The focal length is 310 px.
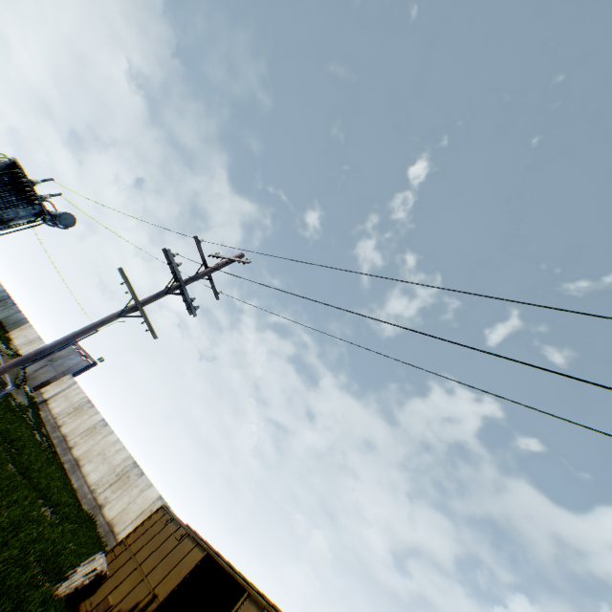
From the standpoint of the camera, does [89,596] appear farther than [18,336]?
No

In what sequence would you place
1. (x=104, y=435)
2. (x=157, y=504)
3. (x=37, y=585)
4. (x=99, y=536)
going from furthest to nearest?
(x=104, y=435) → (x=157, y=504) → (x=99, y=536) → (x=37, y=585)

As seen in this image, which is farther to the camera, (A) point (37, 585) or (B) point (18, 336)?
(B) point (18, 336)

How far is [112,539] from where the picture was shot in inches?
696

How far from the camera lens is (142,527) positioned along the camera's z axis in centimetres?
1246

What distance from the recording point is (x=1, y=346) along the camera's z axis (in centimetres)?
2486

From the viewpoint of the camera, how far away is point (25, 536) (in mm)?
9570

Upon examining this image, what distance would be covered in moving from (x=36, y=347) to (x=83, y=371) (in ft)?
40.0

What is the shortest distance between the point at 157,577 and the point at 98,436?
19.7m

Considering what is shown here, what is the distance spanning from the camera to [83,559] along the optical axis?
12.0 m

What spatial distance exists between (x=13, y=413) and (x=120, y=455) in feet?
23.8

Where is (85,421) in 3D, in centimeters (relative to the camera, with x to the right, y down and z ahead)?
(-1917, 1002, 2661)

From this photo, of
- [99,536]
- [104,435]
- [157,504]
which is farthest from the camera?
[104,435]

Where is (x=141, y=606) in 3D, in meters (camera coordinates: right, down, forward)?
(-4.70, 8.56, 8.71)

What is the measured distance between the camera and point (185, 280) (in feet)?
31.8

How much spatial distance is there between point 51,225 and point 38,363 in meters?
28.3

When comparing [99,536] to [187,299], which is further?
[99,536]

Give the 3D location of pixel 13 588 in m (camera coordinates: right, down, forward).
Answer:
(-6.93, 6.70, 7.26)

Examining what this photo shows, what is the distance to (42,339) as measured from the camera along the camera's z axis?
41875 mm

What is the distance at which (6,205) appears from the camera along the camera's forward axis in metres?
13.9

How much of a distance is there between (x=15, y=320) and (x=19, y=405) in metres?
33.0

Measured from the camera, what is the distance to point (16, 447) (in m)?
15.1

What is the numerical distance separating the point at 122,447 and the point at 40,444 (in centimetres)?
531
